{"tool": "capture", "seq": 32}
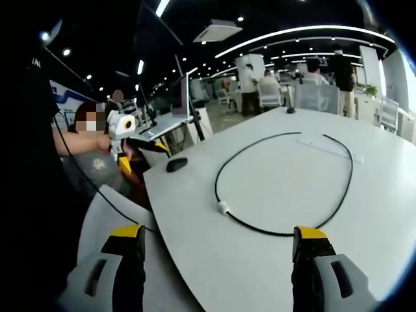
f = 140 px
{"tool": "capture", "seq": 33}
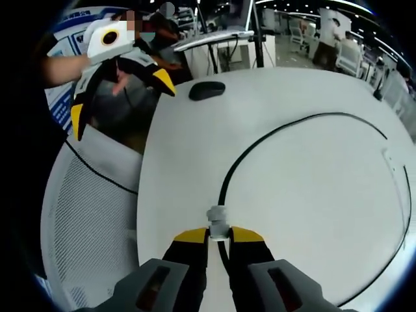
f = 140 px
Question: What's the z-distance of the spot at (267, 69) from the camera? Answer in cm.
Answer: 39.8 centimeters

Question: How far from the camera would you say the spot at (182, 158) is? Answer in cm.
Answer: 24.5 centimeters

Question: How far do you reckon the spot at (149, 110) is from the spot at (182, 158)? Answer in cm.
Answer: 57.9 centimeters

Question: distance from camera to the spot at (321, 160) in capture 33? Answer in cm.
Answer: 18.8 centimeters

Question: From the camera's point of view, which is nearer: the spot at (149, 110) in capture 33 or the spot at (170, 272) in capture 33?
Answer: The spot at (170, 272) in capture 33

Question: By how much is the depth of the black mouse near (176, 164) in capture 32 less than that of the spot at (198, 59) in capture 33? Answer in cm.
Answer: 79.7 centimeters

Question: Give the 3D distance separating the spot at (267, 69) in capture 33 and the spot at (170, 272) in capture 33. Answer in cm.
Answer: 56.9 centimeters

